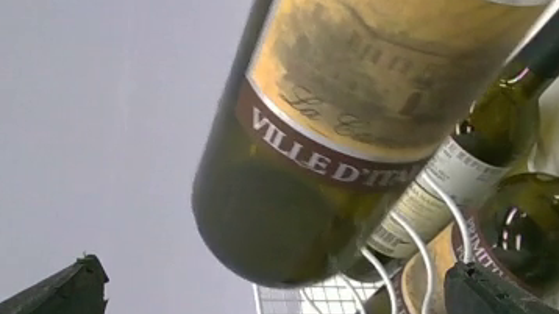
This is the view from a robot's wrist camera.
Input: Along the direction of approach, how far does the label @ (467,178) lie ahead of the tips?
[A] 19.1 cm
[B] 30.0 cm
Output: [A] 19.1 cm
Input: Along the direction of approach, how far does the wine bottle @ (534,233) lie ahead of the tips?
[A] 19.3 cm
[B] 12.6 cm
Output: [B] 12.6 cm
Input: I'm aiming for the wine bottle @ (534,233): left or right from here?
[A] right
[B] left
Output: [A] right
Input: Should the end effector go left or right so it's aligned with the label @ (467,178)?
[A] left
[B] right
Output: [B] right
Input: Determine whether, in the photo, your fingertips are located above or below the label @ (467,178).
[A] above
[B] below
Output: [B] below
